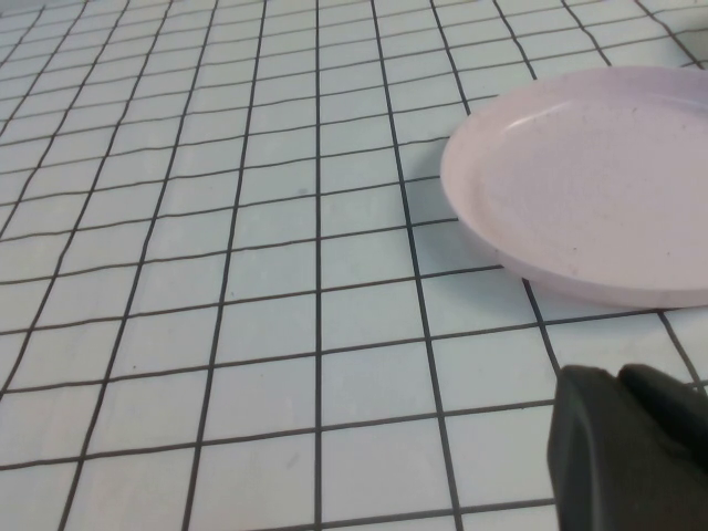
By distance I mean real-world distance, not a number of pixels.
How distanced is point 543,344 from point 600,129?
15.4cm

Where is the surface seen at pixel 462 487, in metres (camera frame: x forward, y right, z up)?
(0.232, 0.039, -0.071)

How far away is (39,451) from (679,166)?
319 millimetres

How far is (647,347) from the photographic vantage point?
0.860 ft

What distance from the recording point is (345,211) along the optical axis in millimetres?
355

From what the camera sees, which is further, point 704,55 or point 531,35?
point 531,35

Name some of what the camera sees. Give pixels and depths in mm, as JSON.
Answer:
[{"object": "pink plate", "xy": [586, 188], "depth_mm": 332}]

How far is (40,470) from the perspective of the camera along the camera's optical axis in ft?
0.872

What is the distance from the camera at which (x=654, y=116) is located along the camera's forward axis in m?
0.366

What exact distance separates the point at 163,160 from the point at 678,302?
1.002 feet

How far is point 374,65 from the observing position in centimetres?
47.0

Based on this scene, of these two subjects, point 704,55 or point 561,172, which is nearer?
point 561,172

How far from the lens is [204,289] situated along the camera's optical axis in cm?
32.9

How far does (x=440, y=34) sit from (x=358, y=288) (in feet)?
0.850

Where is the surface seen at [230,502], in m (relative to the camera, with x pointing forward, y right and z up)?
(0.242, -0.043, -0.080)

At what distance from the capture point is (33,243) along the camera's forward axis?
15.00 inches

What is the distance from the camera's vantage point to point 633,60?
418 millimetres

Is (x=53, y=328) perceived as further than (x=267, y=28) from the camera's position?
No
